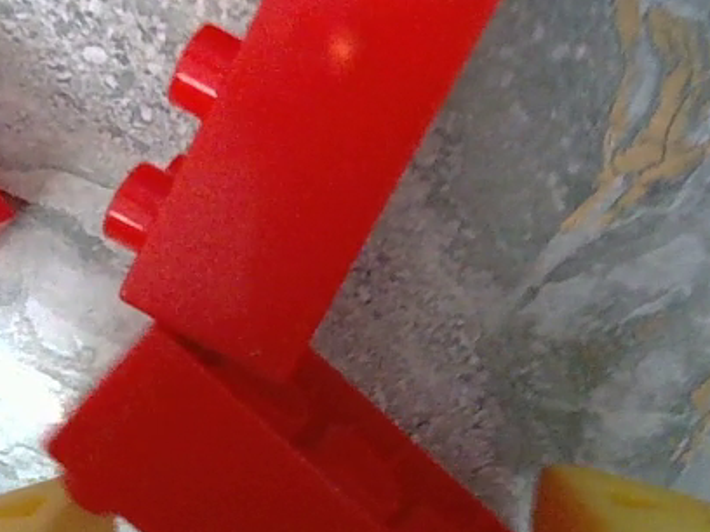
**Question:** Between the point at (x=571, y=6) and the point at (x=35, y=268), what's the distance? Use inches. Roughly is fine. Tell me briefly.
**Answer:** ~3 inches

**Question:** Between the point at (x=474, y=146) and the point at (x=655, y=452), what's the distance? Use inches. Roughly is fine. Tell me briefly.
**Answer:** ~2 inches

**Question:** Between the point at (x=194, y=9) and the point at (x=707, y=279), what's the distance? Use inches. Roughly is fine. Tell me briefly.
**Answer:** ~3 inches

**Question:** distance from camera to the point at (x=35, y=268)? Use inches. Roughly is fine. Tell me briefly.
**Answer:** About 4 inches.

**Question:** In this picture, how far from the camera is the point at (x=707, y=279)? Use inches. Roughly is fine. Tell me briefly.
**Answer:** The point at (x=707, y=279) sits about 4 inches away.

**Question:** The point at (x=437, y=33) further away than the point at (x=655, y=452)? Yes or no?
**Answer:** no

